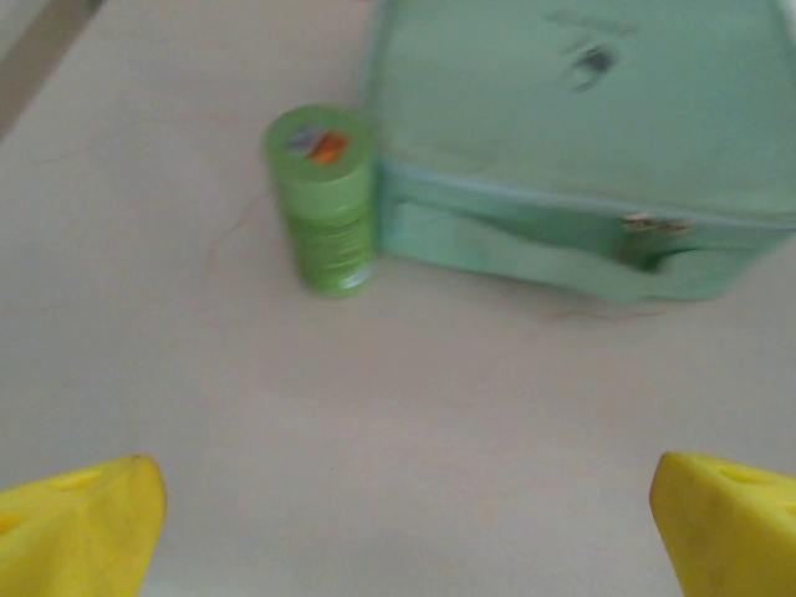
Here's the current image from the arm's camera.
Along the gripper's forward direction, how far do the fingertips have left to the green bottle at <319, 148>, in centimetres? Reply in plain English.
For the fingertips to be even with the green bottle at <319, 148>, the arm must advance 15.6 centimetres.
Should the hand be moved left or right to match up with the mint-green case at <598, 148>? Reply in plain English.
To line up with the mint-green case at <598, 148>, the gripper must shift right.
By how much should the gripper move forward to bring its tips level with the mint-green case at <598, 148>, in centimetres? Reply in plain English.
The along-axis distance from the fingertips to the mint-green case at <598, 148> works out to 19.0 centimetres.
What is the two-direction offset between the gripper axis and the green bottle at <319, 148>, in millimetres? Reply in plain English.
The alignment correction needed for the green bottle at <319, 148> in the end effector's frame is 38 millimetres to the left and 38 millimetres up.
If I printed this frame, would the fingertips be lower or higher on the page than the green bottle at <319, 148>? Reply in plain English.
In the frame, the fingertips appear lower than the green bottle at <319, 148>.
